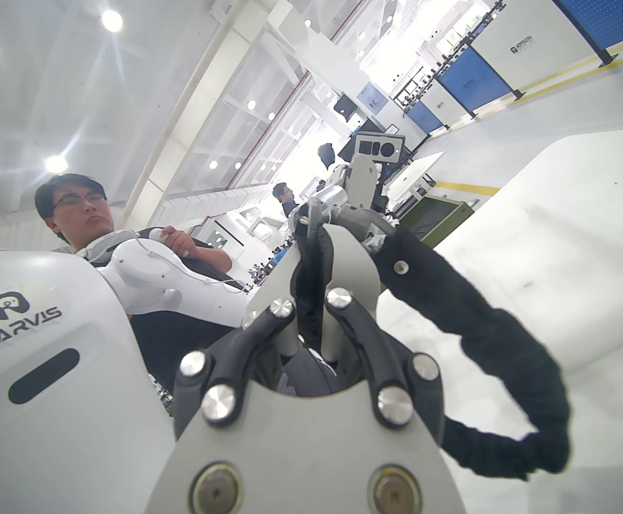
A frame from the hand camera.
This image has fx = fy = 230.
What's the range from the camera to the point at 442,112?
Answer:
I'd say 5012 mm.
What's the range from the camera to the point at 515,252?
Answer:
I'd say 360 mm.
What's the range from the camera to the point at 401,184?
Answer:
I'd say 2650 mm.
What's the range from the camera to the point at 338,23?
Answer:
I'd say 4867 mm.
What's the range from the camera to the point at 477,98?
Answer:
I'd say 4006 mm.
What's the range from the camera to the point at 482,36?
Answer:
I'd say 3017 mm.
